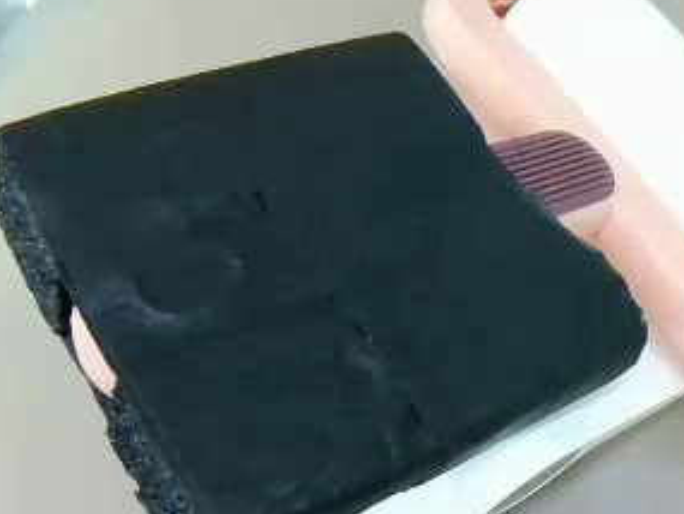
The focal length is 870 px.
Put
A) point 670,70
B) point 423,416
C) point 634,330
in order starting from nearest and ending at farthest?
point 423,416, point 634,330, point 670,70

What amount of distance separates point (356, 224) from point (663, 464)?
13.2 centimetres

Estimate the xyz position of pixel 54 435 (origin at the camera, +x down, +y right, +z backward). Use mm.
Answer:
(60, -102, -291)

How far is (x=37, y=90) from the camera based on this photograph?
335mm

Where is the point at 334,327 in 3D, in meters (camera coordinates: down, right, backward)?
(0.010, -0.001, -0.128)

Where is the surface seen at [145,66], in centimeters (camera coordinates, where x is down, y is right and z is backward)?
(-7.2, -7.5, -31.8)

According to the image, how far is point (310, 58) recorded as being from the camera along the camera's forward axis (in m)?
0.161

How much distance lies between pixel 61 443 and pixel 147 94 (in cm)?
18.1

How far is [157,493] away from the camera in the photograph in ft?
0.379

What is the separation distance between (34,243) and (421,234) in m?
0.062

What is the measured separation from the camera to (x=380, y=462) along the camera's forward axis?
0.388ft

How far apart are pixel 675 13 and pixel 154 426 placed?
0.701ft

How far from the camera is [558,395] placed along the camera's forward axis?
13.5cm

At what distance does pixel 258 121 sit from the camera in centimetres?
14.8

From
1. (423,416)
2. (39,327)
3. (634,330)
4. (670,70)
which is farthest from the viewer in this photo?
(39,327)

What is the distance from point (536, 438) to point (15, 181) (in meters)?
0.104

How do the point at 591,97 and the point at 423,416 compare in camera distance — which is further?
the point at 591,97

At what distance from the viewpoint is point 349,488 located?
0.380ft

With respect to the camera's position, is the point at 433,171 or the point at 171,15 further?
the point at 171,15

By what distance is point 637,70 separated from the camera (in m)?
0.194

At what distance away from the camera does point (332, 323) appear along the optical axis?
12.8 centimetres

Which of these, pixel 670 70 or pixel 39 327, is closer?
pixel 670 70
